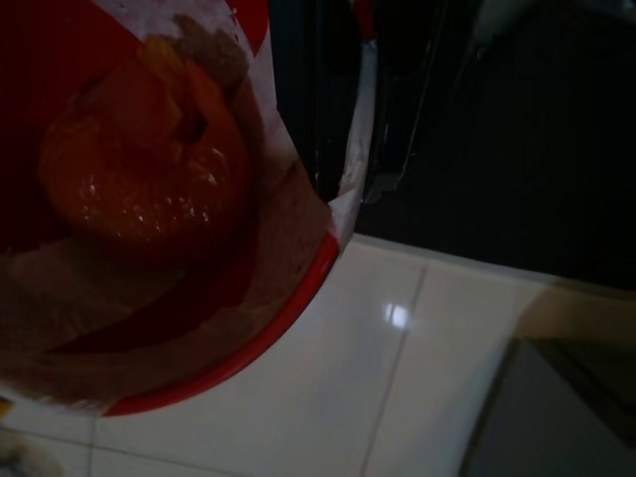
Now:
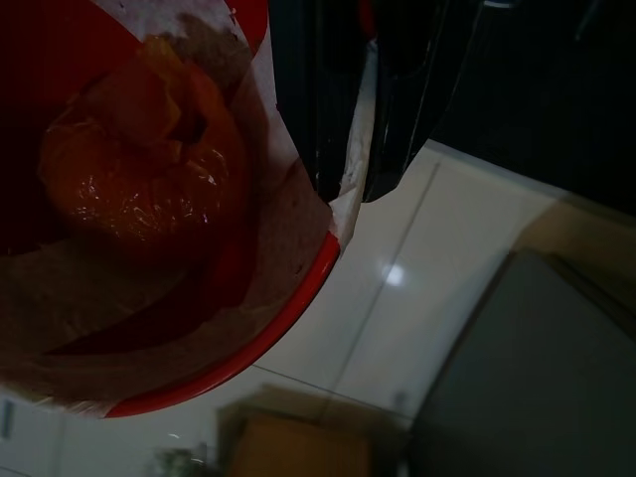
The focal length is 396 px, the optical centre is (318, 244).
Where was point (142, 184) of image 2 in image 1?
moved
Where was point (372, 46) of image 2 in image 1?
on the gripper
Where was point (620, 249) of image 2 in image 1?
[620, 321]
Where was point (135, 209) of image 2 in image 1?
moved
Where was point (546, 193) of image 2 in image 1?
[537, 280]
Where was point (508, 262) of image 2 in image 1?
[510, 349]
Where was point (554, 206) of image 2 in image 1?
[546, 290]
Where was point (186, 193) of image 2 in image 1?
moved
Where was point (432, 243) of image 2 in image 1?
[433, 341]
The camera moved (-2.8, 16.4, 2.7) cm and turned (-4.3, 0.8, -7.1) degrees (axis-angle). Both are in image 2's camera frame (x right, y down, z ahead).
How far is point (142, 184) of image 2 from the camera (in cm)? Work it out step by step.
Match in image 1: it moved, so can't triangulate
Depth by eye ≈ 17.6 cm
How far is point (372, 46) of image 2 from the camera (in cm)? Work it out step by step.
Match in image 1: it moves with the camera, so can't triangulate
Depth by eye ≈ 6.5 cm
